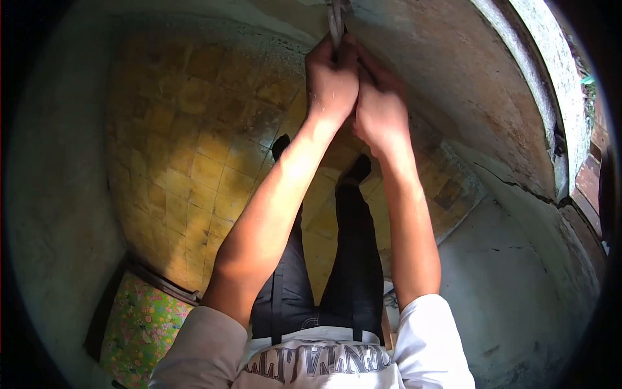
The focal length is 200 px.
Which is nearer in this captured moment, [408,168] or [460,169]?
[408,168]

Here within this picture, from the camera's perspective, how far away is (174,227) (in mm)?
1306

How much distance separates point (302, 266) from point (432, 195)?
0.960 meters

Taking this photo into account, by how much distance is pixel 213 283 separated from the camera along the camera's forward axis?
0.223 metres

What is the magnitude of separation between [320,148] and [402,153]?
0.298 ft

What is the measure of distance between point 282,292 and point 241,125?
2.574 feet

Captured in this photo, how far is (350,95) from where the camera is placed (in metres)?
0.191

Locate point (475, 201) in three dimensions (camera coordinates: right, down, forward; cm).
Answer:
(121.7, 4.1, 110.4)

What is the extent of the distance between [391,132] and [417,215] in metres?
0.104

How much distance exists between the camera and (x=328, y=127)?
0.207 meters

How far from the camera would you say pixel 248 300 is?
0.769 ft

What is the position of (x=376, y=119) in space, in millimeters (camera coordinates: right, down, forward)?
(66, -77, 183)

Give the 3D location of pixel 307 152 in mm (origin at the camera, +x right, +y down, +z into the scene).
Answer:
(-5, -47, 215)

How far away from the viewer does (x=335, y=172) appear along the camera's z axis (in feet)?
3.554

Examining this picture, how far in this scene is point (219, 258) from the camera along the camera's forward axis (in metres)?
0.237

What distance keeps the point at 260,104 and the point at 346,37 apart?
2.501ft

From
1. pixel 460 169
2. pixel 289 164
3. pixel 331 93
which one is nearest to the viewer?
pixel 331 93

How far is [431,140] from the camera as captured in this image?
2.933 feet

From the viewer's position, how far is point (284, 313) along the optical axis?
0.421 metres

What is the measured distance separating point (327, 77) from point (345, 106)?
0.038 metres

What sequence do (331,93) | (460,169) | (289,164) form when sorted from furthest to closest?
(460,169), (289,164), (331,93)
